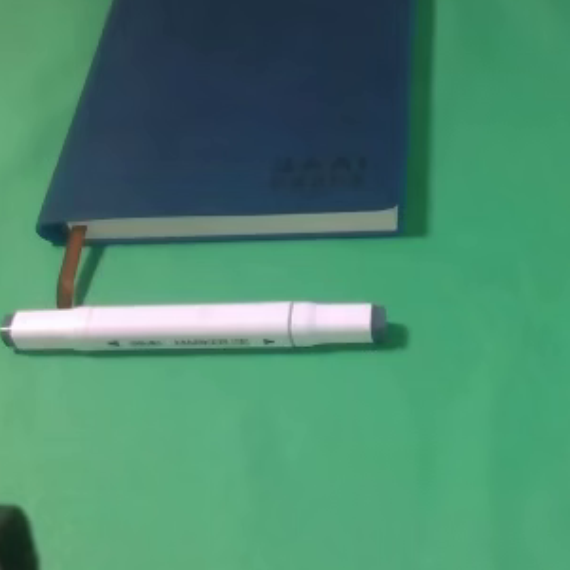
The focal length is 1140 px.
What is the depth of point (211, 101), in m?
0.54
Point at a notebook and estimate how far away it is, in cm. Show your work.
Location: (241, 114)
Edges: (83, 87), (409, 77)
Span in pixels = √((409 − 83)² + (87 − 77)²) = 326 px
True span ≈ 15.8 cm
Depth = focal length × true span ÷ span in pixels = 1140 × 15.8 ÷ 326 = 55.3 cm
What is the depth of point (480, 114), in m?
0.54
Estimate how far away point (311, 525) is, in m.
0.40
